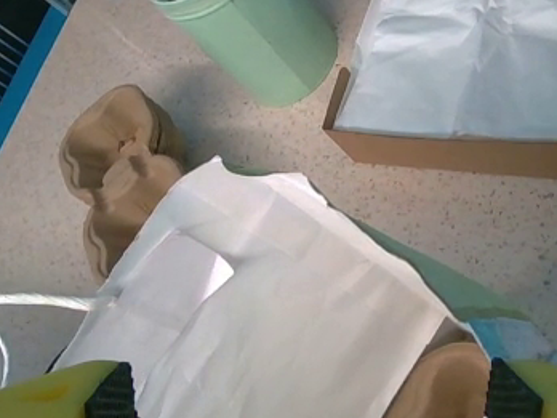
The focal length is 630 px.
**So how much further back is point (420, 223) than point (32, 389), then?**
38.5 cm

**Give the depth of point (504, 39) relative to the camera.**
43.8 cm

**Depth reading at the white bag seen at (266, 359)?**
30.0 cm

**Distance of point (220, 409) from the lens?**
29.2 cm

**Tell me the distance from the viewpoint to point (290, 40).**
53.3 cm

